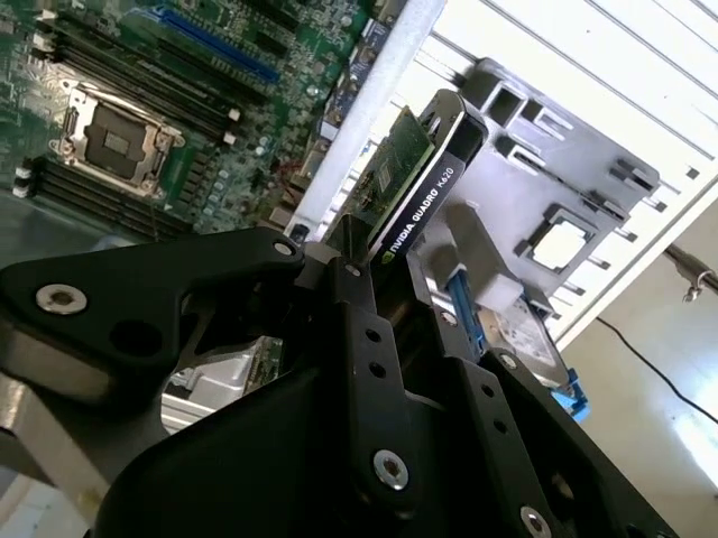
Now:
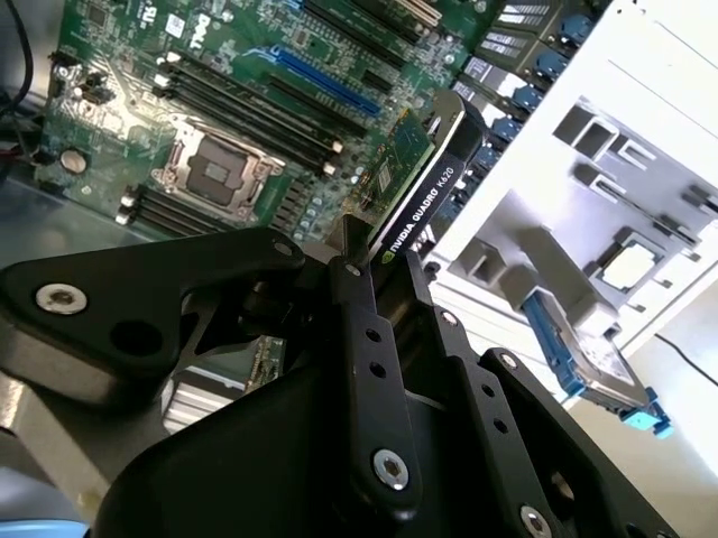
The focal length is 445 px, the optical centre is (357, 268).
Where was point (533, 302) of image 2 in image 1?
[456, 280]
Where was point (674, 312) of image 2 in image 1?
[614, 294]
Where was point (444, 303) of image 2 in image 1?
hidden
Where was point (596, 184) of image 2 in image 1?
[513, 155]
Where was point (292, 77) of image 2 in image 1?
[183, 41]
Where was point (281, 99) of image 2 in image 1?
[174, 64]
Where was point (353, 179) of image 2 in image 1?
[258, 151]
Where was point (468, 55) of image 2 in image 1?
[366, 17]
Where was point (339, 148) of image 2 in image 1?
[236, 116]
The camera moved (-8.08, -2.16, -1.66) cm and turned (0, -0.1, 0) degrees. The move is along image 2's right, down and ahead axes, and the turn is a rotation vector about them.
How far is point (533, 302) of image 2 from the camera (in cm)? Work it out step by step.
Same point in image 1: (456, 280)
Lens distortion: small
With the camera's turn undone = (456, 280) rotated by (0, 0.1, 0) degrees = (457, 280)
Parallax in x = 457 − 533 = -76 px
Pixels from centre = 457 − 357 = 100 px
Depth = (focal length × move right − pixels from centre × move ahead) ÷ parallax = (445 × (-8.08) − 100 × (-1.66)) ÷ (-76) = (-3595.6 − (-166)) ÷ (-76) = -3429.6 ÷ (-76) = 45.1 cm
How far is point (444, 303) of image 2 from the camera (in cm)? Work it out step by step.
Same point in image 1: hidden, so can't triangulate
Estimated depth ≈ 50.7 cm
